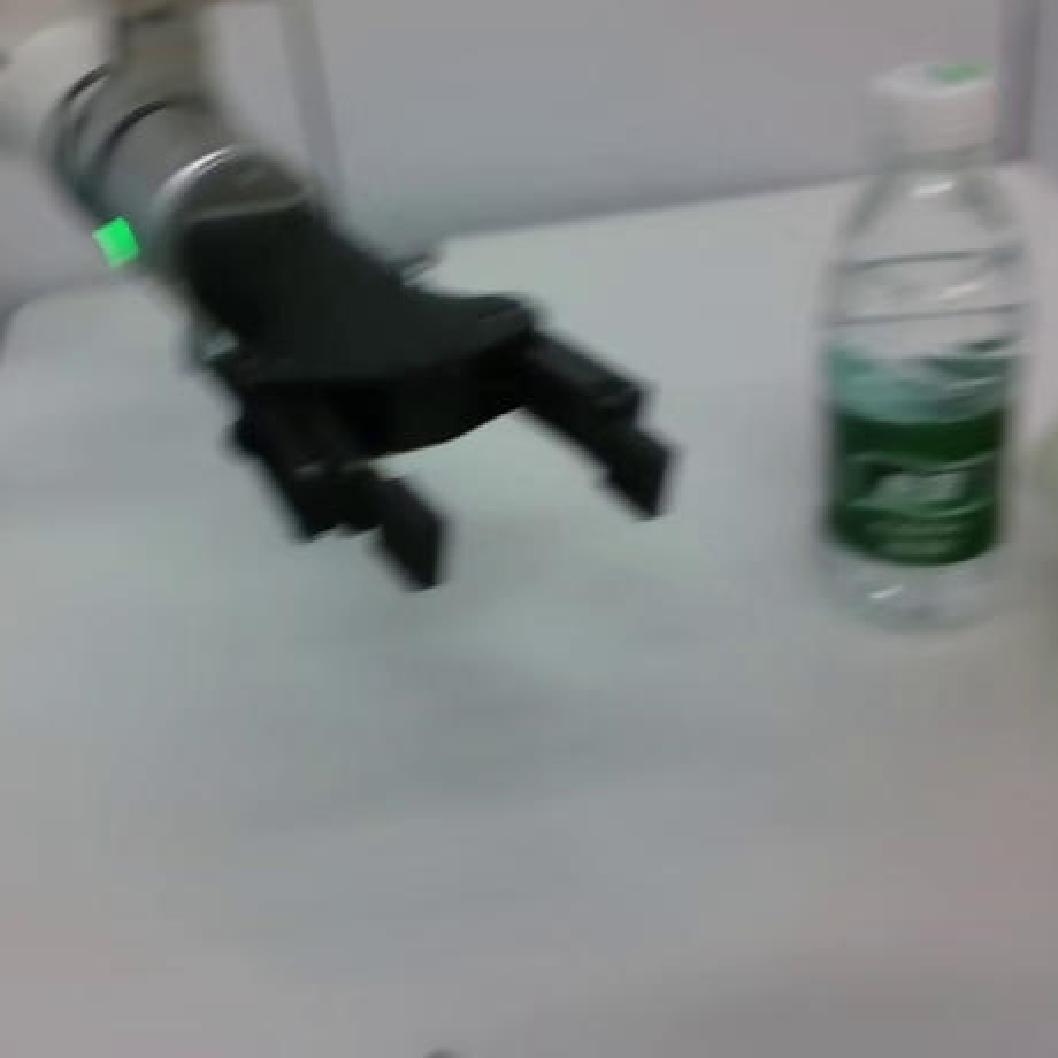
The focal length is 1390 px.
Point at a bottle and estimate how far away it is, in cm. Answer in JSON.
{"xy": [916, 369], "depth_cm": 41.5}
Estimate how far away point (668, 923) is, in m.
0.372
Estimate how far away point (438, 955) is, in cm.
37.1
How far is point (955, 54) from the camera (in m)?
0.794
